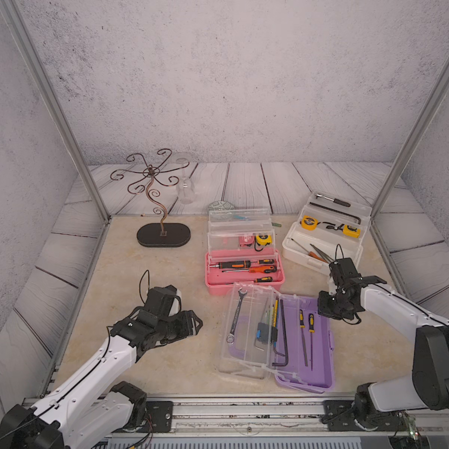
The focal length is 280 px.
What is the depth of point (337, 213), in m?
1.090
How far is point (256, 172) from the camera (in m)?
1.113
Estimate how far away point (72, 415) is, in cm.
43.1
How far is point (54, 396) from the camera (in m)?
0.445
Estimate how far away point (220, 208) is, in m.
1.224
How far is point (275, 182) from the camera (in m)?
1.146
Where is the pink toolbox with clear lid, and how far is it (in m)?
(241, 248), 1.029 m
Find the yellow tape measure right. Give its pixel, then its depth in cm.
(352, 231), 105.1 cm
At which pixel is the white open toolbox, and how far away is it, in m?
(330, 228), 1.092 m
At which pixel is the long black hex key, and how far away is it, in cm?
(359, 219), 106.2 cm
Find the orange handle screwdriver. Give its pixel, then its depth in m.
(255, 269), 1.037 m
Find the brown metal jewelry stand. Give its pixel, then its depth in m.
(160, 235), 1.144 m
